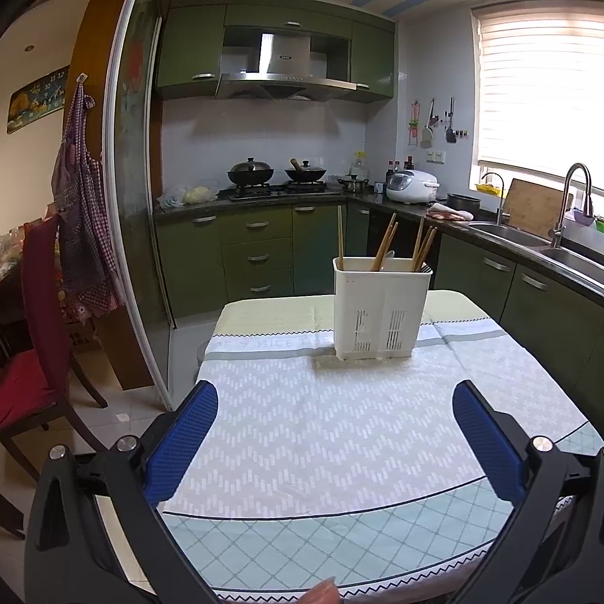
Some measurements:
At what distance from the camera does the chopsticks located at (385,246) appear?
A: 86cm B: 172cm C: 43cm D: 22cm
Answer: C
The holder located at (379,312) width?
A: 14cm B: 7cm
Answer: A
The holder located at (379,312) — depth?
A: 42cm B: 21cm
Answer: A
